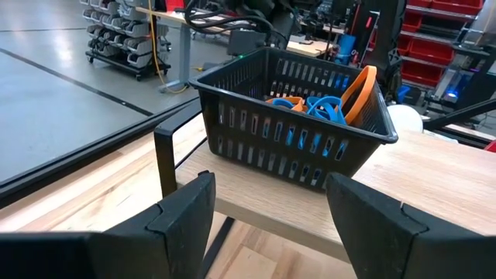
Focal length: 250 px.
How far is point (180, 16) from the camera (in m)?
2.239
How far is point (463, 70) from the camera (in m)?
3.408
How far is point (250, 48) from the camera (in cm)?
33.3
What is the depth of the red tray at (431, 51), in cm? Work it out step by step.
Real span ≈ 26.8 cm
Edge pixels: (430, 61), (434, 42)
Span in pixels = √((434 - 430)² + (61 - 42)²) = 19 px
Distance from the camera = focal length · real span / span in pixels = 250 · 26.8 / 19 = 352.6 cm
